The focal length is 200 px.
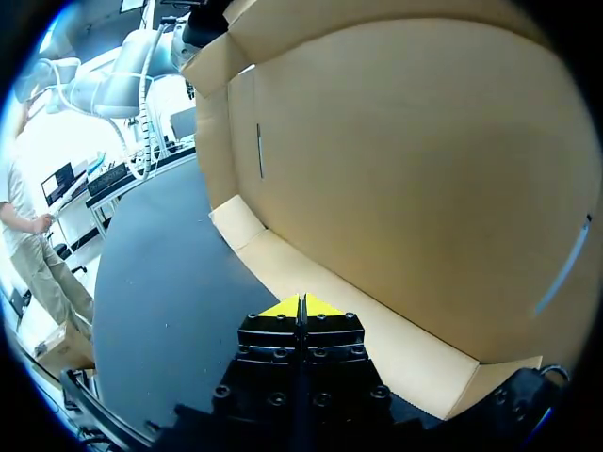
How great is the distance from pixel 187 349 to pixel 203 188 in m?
0.275

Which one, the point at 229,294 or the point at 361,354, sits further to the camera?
the point at 229,294

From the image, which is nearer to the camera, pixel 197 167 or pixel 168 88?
pixel 197 167

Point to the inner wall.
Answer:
(405,169)

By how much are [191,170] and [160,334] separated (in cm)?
44.1

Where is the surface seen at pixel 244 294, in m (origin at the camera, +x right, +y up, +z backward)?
(-0.039, -0.045, -0.123)

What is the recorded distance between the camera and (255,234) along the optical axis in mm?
166

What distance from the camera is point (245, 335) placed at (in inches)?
2.79

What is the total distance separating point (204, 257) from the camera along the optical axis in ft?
0.513

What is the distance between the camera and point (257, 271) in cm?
13.7

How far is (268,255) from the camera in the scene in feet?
0.481

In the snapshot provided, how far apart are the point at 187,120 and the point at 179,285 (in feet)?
9.591

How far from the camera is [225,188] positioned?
0.189m

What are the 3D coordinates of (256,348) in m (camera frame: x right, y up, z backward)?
(-0.019, -0.050, -0.069)

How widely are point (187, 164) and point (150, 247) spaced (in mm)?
447

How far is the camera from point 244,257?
0.491 feet

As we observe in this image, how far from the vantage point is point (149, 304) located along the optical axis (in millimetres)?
110

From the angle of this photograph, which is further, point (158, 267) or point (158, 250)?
point (158, 250)
